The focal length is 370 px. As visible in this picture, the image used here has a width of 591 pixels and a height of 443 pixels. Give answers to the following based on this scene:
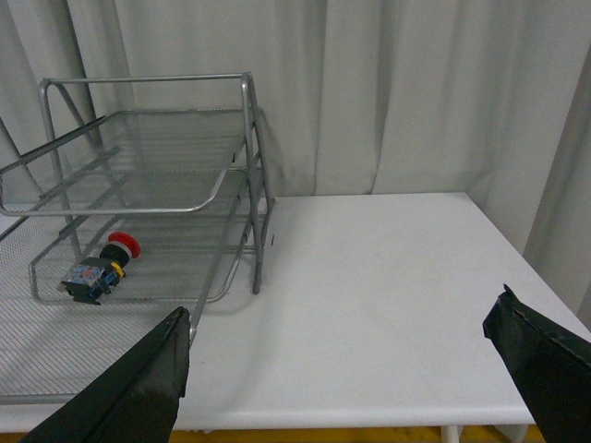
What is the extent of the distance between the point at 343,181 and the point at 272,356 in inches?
15.62

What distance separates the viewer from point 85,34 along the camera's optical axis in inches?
22.06

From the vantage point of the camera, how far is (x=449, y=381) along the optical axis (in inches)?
14.74

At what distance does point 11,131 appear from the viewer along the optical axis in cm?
65.3

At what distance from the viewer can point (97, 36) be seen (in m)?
0.56

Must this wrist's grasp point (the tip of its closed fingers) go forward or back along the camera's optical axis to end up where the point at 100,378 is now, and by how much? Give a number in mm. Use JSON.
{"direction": "back", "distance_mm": 27}

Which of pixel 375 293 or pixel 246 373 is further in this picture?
pixel 375 293

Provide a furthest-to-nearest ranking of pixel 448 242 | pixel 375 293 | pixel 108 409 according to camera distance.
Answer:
pixel 448 242 > pixel 375 293 > pixel 108 409

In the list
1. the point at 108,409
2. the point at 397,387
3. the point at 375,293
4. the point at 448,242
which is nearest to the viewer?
the point at 108,409

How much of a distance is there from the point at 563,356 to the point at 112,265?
18.85 inches

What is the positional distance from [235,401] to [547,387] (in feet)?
1.10

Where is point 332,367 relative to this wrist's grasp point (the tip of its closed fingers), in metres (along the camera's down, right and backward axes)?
(0.130, 0.032, -0.294)

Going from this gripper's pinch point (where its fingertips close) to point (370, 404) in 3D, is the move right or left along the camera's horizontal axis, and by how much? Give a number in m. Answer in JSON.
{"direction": "right", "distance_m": 0.065}

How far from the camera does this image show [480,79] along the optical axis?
59.8cm

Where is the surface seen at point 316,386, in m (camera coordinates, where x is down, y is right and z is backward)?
(0.165, 0.021, -0.376)

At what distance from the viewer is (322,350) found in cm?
41.5

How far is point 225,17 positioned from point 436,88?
0.35 meters

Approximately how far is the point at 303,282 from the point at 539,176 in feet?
1.46

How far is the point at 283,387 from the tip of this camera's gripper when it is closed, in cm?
31.1

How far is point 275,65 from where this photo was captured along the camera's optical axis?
59.1 cm

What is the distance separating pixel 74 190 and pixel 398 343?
18.95 inches

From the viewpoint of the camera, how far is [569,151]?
1.974 ft

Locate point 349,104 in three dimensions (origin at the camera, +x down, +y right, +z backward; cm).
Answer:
(-20.6, 9.1, -62.3)

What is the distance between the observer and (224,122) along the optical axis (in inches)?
24.95

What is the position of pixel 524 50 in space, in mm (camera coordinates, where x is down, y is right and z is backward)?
(-279, 362, -577)

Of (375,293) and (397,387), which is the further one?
(375,293)
